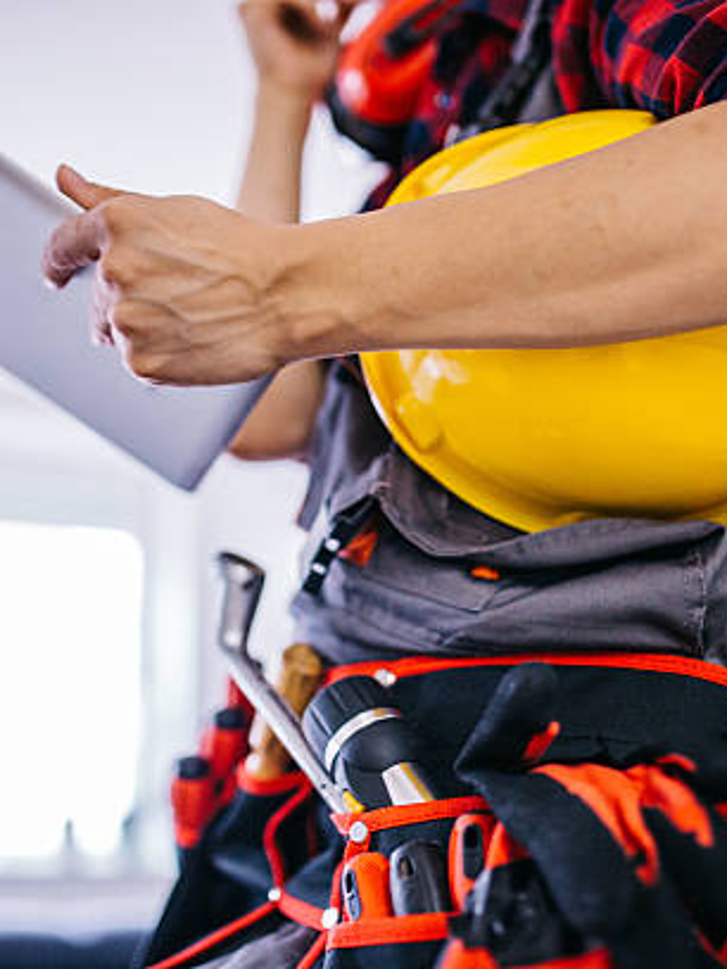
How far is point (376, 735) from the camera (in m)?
0.523
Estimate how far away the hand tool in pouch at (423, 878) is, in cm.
45.4
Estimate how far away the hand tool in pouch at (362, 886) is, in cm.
47.2
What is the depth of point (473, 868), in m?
0.428
